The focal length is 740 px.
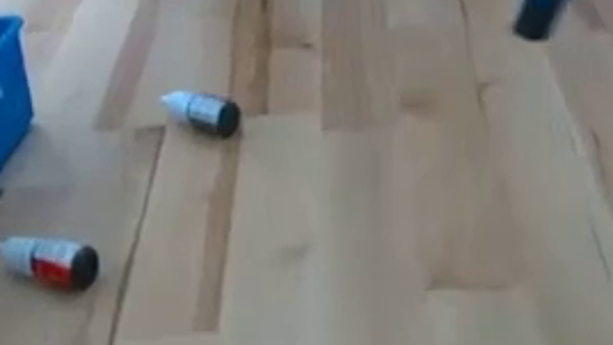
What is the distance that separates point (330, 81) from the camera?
446 millimetres

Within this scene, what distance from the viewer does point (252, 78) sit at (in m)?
0.459

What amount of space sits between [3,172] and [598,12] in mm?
367

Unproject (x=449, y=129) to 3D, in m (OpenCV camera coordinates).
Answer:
(0.076, -0.022, 0.395)

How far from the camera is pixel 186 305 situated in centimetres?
32.0

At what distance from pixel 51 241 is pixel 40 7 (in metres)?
0.289

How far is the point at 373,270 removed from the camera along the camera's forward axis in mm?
321

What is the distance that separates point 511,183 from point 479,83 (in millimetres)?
91

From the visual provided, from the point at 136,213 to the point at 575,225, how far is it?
0.210m

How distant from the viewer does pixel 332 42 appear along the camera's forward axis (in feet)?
1.582

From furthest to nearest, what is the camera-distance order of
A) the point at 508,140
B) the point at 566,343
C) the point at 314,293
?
the point at 508,140, the point at 314,293, the point at 566,343

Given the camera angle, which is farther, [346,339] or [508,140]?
[508,140]

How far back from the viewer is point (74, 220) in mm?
376

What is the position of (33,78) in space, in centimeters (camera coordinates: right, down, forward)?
(-17.0, -5.7, 49.3)

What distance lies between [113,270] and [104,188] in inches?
2.49

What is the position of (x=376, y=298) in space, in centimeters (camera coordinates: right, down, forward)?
(3.0, 5.3, 30.8)

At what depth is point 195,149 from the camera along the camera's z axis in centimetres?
41.0

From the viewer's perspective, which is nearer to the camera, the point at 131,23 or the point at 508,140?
the point at 508,140

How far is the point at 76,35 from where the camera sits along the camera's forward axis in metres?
0.532

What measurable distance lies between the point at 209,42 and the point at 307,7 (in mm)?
72

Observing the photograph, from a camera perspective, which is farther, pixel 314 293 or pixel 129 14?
pixel 129 14

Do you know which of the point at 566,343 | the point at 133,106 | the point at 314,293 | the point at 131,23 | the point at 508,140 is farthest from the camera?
the point at 131,23

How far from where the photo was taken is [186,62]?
483 millimetres
